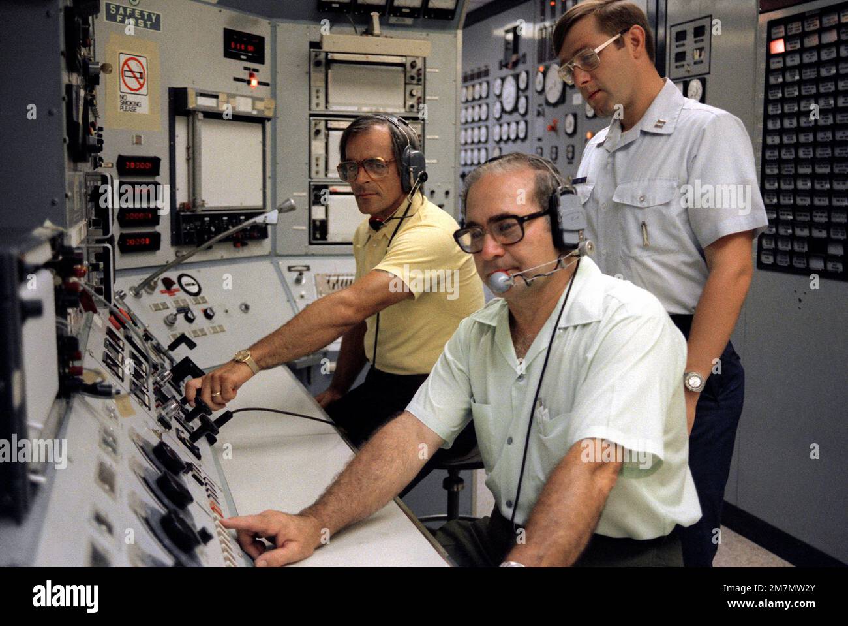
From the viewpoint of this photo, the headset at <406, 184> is 2.68 metres away.
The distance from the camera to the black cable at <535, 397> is 1.90 metres.
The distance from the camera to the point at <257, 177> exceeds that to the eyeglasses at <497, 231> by 1.53 metres.
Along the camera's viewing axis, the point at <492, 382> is 1.98 metres out.
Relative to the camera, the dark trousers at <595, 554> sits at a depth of 1.84 metres.
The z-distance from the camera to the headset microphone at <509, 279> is 1.85 metres.
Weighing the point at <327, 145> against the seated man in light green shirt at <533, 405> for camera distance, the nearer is the seated man in light green shirt at <533, 405>.
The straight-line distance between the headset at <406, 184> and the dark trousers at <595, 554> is 1.10 metres.
